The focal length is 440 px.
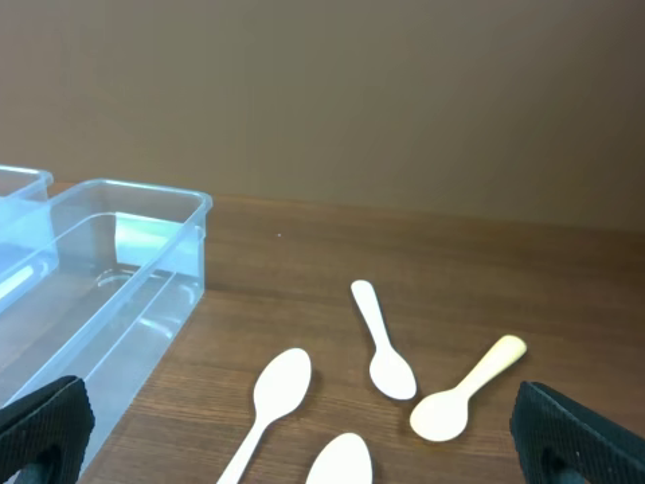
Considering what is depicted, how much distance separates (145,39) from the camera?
528 mm

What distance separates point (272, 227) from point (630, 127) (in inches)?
18.53

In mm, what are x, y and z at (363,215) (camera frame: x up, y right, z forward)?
(36, 56, 609)

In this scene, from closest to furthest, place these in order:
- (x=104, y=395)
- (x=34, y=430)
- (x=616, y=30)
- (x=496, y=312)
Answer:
(x=34, y=430), (x=104, y=395), (x=496, y=312), (x=616, y=30)

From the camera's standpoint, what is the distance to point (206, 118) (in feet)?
1.89

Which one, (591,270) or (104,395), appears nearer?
(104,395)

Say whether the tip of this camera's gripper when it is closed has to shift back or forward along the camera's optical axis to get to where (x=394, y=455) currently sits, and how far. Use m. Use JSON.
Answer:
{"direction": "forward", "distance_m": 0.197}

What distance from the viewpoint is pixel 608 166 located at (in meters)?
0.59

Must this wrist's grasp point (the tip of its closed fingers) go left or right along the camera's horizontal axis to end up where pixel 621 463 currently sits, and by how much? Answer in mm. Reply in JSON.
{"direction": "right", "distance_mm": 49}

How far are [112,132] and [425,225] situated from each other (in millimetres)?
452

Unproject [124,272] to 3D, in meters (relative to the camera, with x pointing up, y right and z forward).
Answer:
(-0.031, -0.203, 0.435)

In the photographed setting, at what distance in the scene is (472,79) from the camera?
0.54 metres

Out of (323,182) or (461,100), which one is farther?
(323,182)

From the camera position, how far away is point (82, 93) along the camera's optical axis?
0.57 m

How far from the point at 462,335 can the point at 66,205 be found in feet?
1.23

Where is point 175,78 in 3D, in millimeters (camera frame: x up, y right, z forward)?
(211, -190, 550)

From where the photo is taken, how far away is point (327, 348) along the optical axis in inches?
14.73

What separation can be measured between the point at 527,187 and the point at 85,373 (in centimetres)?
57.7

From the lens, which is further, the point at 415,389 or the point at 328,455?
the point at 415,389

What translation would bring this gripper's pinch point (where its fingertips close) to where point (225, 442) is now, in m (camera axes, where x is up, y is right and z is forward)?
(-0.099, -0.060, 0.191)

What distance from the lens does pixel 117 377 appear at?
0.897 ft

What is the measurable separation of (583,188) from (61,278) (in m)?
0.65

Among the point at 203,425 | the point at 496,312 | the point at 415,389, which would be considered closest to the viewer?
the point at 203,425

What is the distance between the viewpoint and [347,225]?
580 mm

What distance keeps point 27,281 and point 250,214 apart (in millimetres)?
273

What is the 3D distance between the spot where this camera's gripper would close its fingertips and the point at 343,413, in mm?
240

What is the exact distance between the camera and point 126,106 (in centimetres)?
57.3
